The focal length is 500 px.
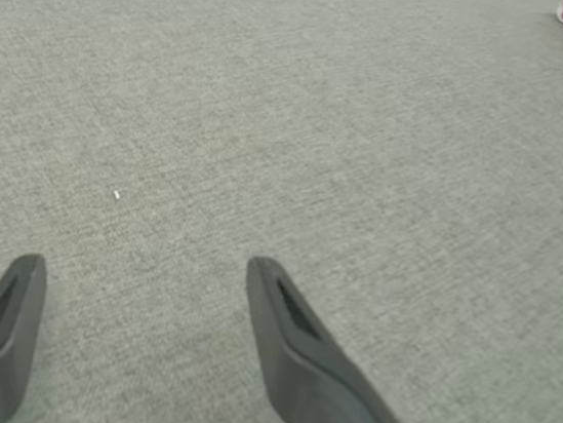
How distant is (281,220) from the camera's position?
144 mm

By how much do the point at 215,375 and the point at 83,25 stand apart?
0.160 meters

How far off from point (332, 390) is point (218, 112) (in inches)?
4.62

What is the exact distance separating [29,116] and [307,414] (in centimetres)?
11.9

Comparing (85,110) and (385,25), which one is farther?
(385,25)

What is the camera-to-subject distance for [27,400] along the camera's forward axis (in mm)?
84

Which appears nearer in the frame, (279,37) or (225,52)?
(225,52)

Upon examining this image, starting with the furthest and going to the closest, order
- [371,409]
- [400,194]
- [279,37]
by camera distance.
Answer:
[279,37]
[400,194]
[371,409]

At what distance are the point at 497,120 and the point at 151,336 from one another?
0.590 ft

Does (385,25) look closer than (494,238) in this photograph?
No

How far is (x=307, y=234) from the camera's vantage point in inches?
5.62

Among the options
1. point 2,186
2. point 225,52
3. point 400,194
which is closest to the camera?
point 2,186

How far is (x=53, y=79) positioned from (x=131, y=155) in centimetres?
4.7

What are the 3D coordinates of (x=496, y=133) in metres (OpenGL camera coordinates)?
(0.079, 0.029, -0.221)

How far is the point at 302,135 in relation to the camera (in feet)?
0.582

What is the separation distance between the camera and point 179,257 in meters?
0.122

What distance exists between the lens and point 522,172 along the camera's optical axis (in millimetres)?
206

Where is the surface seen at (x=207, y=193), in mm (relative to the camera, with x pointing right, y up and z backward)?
(-20, 5, -142)

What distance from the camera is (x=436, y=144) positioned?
20.0 cm

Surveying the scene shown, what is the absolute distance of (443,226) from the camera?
16.6 centimetres

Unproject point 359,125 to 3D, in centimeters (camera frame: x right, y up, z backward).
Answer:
(2.6, 3.0, -19.4)

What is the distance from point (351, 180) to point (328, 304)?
5.2 cm

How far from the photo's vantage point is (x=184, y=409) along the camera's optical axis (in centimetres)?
9.5
